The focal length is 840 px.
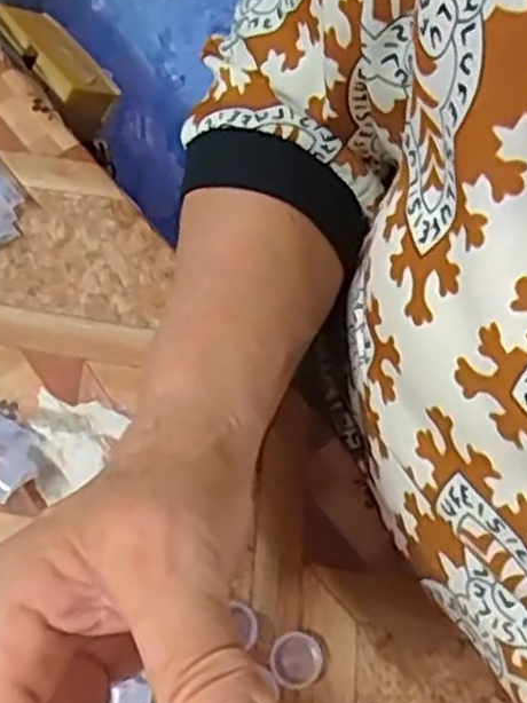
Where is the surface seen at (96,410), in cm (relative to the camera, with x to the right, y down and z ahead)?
(-7.5, 2.6, 38.4)

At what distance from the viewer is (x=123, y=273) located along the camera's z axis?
407 millimetres

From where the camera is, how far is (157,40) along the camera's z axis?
0.916 meters

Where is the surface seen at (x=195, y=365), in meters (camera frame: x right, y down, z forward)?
(-0.023, 0.005, 0.292)

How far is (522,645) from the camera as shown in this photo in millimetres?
301

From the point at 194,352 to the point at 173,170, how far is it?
2.057 ft

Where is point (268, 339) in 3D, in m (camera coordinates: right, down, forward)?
(0.002, -0.005, 0.314)

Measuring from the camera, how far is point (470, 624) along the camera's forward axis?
0.322 metres

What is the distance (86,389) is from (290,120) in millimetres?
152

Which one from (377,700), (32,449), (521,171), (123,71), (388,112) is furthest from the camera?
(123,71)

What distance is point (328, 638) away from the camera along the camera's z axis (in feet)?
1.150

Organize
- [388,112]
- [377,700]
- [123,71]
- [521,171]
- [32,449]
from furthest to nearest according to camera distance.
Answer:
[123,71] → [32,449] → [377,700] → [388,112] → [521,171]

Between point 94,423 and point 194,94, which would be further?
point 194,94

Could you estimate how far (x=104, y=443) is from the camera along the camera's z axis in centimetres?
38.0

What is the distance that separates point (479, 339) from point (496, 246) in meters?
0.027

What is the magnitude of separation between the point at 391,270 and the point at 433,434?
0.053 meters

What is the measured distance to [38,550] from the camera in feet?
0.759

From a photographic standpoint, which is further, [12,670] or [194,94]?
[194,94]

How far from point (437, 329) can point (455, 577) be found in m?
0.115

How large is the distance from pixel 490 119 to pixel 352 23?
93 millimetres

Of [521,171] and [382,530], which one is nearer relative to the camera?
[521,171]

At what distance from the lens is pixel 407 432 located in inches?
11.00

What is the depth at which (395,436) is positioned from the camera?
0.287 meters
